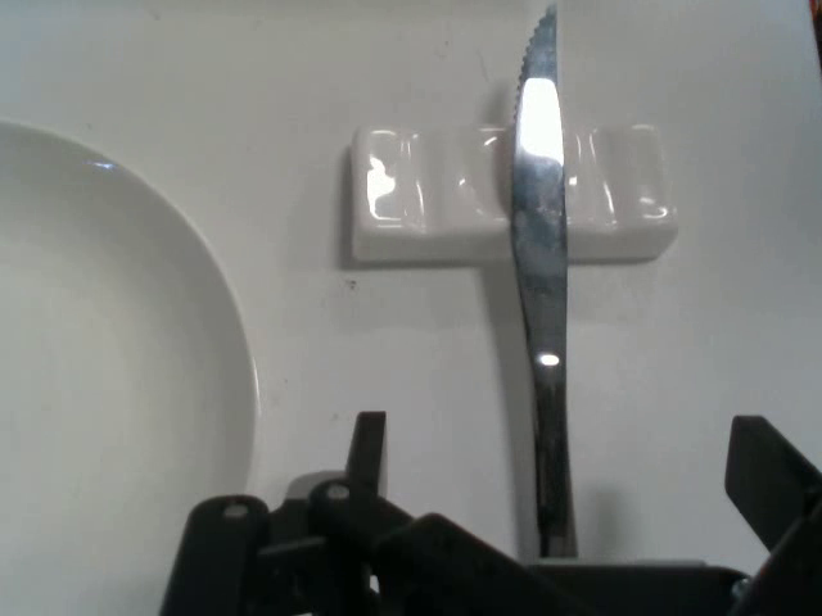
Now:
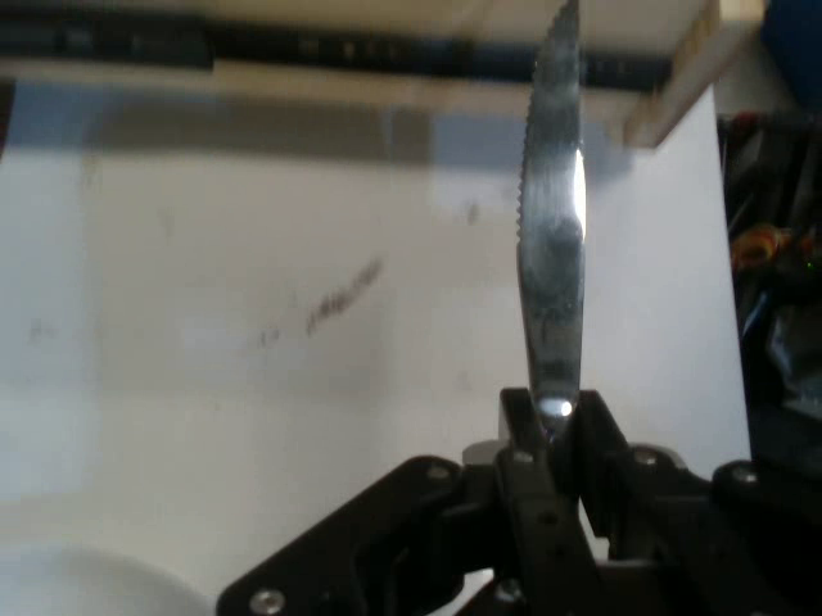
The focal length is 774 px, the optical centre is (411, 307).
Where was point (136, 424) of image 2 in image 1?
[49, 41]
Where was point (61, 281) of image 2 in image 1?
out of view
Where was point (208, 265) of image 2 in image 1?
out of view
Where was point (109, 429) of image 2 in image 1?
[16, 47]
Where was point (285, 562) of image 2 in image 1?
on the gripper
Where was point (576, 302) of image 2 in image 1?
moved
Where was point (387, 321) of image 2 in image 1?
out of view
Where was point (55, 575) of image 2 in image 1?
out of view
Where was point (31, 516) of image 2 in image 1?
out of view
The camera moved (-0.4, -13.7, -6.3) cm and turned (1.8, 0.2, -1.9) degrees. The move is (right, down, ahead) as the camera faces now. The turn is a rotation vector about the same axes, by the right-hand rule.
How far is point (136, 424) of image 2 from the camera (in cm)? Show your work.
Same point in image 1: (49, 41)
Lens distortion: small
Without the rotation = (49, 41) rotated by (-1.8, -0.2, 1.9) degrees = (58, 56)
Shift in y = 56 - 424 = -368 px
Pixels from centre = 56 - 307 = -251 px
Depth = (focal length * move down - pixels from centre * move ahead) / shift = (774 * (-13.7) - (-251) * (-6.3)) / (-368) = (-10603.8 - 1581.3) / (-368) = -12185.1 / (-368) = 33.1 cm
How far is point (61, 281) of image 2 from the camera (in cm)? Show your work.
Same point in image 1: out of view, so can't triangulate
Depth by eye ~ 34.9 cm
